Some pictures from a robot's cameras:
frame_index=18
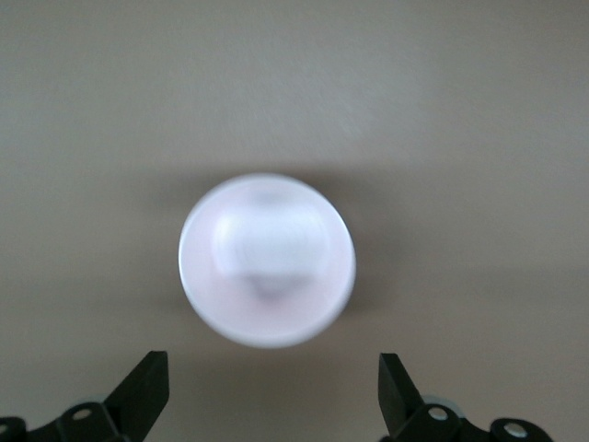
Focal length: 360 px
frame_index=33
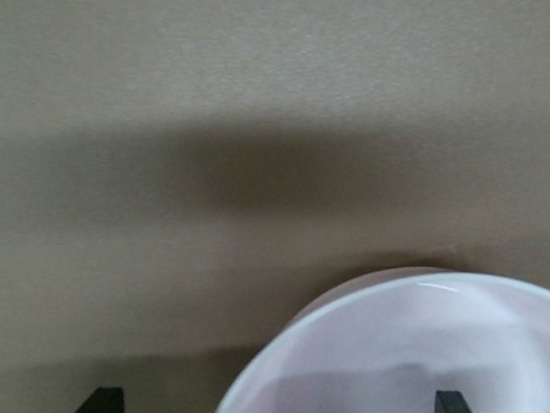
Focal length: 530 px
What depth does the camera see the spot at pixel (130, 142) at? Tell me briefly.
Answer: The depth is 16.5 centimeters.
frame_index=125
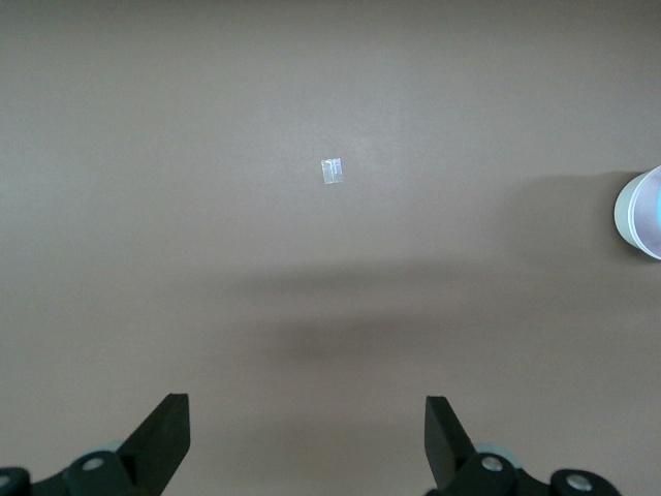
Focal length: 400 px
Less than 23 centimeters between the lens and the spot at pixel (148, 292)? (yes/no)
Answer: No.
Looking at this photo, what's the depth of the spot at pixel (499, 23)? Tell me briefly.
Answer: I'd say 48.4 centimeters.
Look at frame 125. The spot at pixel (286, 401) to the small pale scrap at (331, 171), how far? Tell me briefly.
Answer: Roughly 32.3 centimeters in a straight line.
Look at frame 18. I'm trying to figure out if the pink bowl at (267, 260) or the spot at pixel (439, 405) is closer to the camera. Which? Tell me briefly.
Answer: The spot at pixel (439, 405), it seems.
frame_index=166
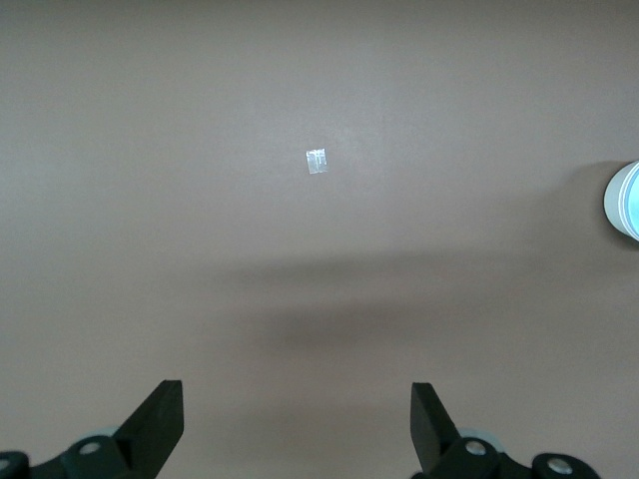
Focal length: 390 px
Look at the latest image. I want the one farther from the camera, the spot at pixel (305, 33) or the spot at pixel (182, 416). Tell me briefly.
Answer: The spot at pixel (305, 33) is more distant.
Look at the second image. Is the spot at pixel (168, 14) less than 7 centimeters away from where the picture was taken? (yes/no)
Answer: No.
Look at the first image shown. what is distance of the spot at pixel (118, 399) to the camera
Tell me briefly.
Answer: I'd estimate 11.5 centimeters.
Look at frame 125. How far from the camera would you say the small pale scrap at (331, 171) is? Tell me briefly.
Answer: The depth is 51.4 centimeters.
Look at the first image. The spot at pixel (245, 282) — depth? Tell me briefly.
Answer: It's 27.9 centimeters away.
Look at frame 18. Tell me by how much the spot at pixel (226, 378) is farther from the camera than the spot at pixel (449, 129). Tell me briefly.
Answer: Around 5.0 centimeters, I think.
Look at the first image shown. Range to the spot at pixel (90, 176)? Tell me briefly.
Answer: Looks like 27.8 centimeters.
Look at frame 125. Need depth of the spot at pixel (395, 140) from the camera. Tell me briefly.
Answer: The depth is 50.7 centimeters.
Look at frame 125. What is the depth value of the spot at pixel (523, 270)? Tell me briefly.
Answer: 52.6 centimeters or so.
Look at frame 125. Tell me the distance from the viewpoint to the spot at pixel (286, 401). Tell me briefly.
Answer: About 56.0 centimeters from the camera.
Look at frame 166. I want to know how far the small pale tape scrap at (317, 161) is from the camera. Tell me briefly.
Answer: The camera is 51.6 centimeters from the small pale tape scrap at (317, 161).
